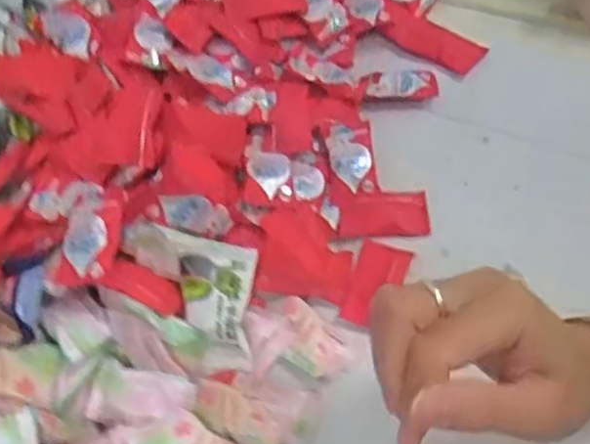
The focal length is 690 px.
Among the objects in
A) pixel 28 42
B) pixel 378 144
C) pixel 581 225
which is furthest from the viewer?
pixel 28 42

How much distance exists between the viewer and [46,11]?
0.553 meters

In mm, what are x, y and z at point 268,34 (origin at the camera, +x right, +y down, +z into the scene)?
(-18, -137, 529)

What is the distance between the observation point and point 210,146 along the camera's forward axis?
46.2cm

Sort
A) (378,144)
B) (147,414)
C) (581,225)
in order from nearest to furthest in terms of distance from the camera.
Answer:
(147,414)
(581,225)
(378,144)

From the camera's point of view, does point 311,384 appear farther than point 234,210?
No

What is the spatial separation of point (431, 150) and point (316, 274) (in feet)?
0.426

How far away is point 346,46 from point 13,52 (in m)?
0.237

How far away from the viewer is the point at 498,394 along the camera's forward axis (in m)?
0.256

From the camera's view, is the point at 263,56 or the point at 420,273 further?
the point at 263,56

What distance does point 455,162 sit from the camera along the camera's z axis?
0.480 metres

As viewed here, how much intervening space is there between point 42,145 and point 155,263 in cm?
11.4

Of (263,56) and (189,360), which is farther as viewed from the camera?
(263,56)

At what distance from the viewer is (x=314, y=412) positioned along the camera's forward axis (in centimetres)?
39.0

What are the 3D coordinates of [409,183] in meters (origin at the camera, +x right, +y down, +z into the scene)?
(0.078, -0.026, 0.468)

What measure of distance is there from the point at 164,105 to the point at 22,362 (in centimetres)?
18.2

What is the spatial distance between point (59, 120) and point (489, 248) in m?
0.292

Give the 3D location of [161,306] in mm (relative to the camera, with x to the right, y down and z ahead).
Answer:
(-77, 50, 413)

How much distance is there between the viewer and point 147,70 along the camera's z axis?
494 millimetres

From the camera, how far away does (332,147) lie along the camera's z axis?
484mm

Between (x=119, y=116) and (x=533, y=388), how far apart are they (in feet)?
1.052

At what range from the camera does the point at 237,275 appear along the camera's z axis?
410 mm

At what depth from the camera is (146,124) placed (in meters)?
0.463
